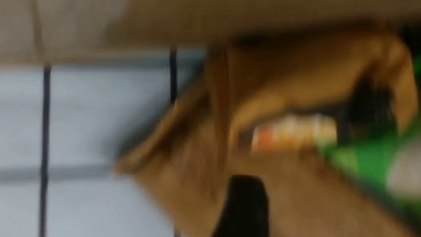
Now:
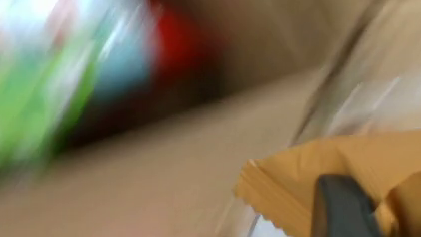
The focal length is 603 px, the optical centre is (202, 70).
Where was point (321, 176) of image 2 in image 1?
on the gripper
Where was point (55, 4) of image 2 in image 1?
out of view
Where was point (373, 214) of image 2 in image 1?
on the gripper
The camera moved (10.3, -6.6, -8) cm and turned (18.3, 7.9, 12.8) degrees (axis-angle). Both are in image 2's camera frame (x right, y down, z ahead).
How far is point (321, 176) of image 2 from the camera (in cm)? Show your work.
Same point in image 1: it moves with the camera, so can't triangulate
Depth by eye: about 11.0 cm
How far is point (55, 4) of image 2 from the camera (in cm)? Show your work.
Same point in image 1: out of view, so can't triangulate
Depth by eye: about 30.6 cm
